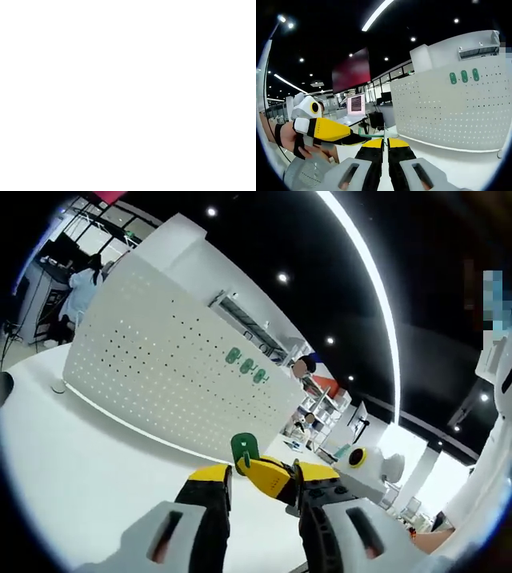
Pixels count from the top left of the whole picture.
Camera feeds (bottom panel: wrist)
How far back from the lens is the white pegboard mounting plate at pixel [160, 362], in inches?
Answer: Looks like 13.5 in.
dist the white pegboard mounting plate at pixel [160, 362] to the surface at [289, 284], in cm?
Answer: Best guess: 297.0 cm.
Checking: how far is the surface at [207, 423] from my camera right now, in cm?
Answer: Estimated at 45.8 cm.
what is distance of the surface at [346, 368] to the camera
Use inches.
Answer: That's 162.4 in.
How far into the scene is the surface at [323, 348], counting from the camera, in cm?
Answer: The depth is 394.1 cm.
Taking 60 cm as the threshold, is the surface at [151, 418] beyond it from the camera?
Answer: No
